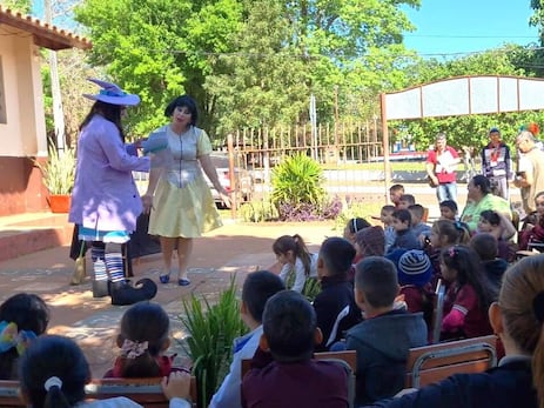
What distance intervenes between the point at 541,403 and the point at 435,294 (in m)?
2.25

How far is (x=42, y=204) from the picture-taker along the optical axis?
40.4 ft

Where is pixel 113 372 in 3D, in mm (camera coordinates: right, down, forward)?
(-545, 577, 2507)

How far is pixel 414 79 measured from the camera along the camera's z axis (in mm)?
36025

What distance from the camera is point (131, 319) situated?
253cm

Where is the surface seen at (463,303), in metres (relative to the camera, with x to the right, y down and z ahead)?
(0.89, 0.46, 3.40)

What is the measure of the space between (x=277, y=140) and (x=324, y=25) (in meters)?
22.2

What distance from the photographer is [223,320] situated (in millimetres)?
3624

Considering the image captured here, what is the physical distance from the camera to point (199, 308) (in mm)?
3697

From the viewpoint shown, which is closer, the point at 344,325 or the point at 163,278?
the point at 344,325

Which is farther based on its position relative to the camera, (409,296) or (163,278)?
(163,278)

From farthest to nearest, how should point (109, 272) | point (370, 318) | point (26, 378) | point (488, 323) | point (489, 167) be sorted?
point (489, 167) → point (109, 272) → point (488, 323) → point (370, 318) → point (26, 378)

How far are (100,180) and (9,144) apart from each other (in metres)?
6.69

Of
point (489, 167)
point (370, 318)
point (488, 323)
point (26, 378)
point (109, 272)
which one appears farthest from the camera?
point (489, 167)

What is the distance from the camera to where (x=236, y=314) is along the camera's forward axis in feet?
12.2

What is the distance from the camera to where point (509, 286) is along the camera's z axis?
1617 mm

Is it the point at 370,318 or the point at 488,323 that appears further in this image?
the point at 488,323

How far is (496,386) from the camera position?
4.92ft

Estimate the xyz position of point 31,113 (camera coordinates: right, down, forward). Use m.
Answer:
(-3.99, -1.50, 12.09)

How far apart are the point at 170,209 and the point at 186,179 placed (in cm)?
29

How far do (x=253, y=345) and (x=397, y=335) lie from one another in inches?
21.0

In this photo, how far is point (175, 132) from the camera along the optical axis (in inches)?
240

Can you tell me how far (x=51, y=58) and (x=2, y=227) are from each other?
38.2 feet
